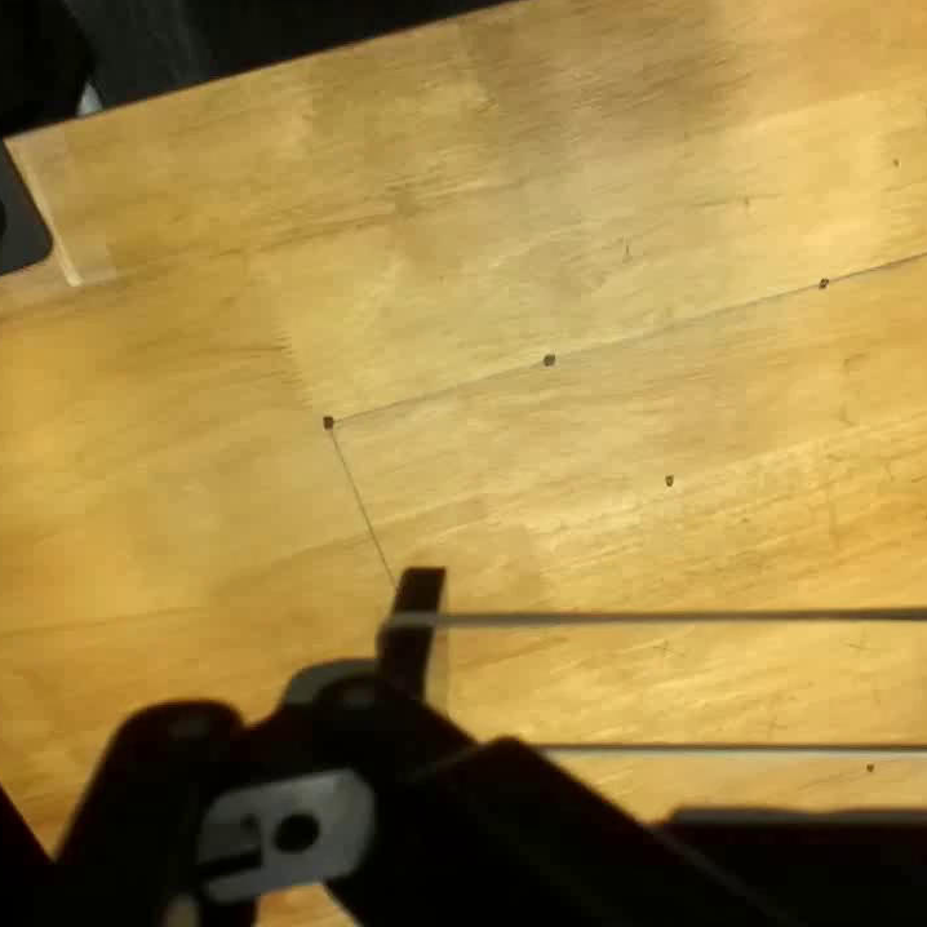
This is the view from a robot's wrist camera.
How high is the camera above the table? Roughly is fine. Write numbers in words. three hundred ninety-nine millimetres
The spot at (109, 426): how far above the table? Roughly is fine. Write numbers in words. zero millimetres
